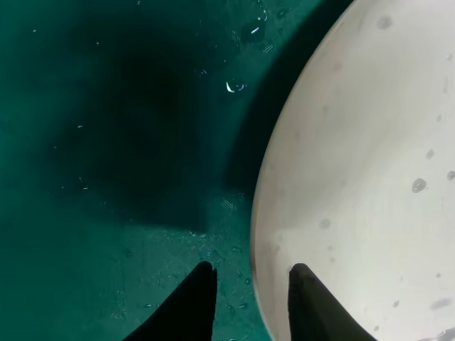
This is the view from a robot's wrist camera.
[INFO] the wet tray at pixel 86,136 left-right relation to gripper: Left.
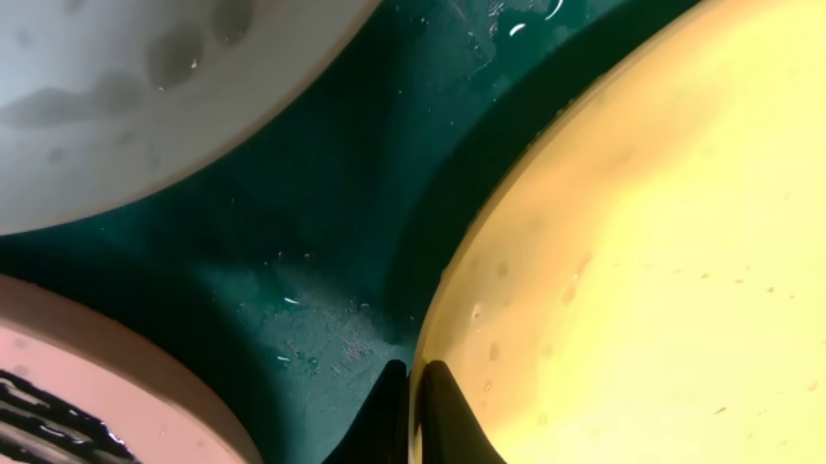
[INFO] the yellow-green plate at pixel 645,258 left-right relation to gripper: Right.
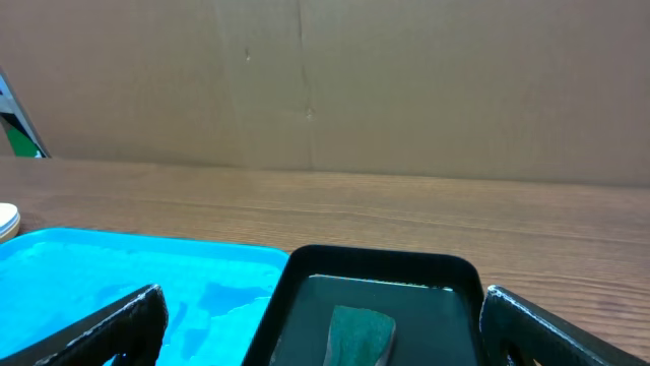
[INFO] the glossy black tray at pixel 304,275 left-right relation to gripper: Left.
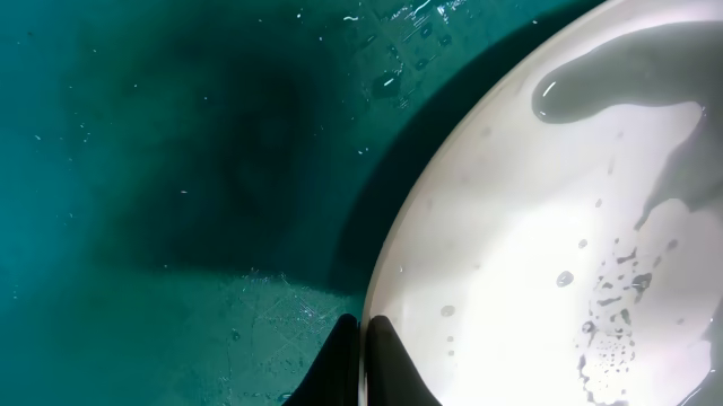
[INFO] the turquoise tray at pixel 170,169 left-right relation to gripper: Left.
